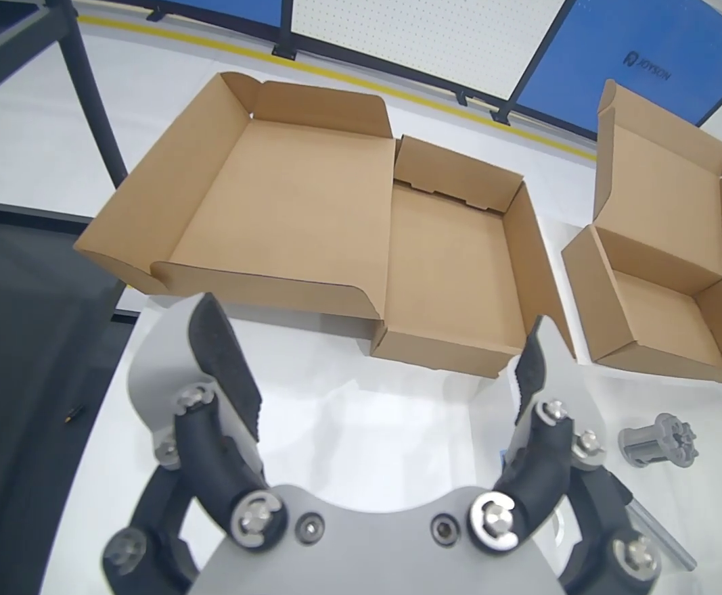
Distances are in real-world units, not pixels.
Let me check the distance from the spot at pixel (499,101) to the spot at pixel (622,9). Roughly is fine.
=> About 0.8 m, straight-line.
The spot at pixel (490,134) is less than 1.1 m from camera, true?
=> no
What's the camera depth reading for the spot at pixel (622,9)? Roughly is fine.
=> Estimated at 1.6 m.
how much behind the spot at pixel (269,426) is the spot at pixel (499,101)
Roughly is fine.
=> By about 1.9 m.
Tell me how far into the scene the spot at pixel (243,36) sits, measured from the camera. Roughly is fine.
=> 1.9 m.
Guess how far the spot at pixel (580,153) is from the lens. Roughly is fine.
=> It's about 2.3 m away.
